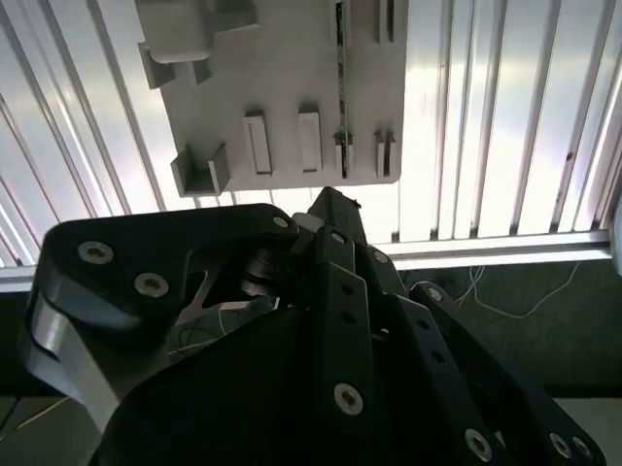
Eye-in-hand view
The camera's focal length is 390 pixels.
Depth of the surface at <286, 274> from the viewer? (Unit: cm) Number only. 11
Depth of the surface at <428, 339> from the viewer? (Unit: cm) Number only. 9
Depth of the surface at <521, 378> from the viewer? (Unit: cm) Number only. 10
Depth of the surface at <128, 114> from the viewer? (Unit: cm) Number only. 35
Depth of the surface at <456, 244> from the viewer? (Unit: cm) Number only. 40
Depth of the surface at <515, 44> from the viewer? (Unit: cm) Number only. 30
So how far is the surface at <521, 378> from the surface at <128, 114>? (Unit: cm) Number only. 37
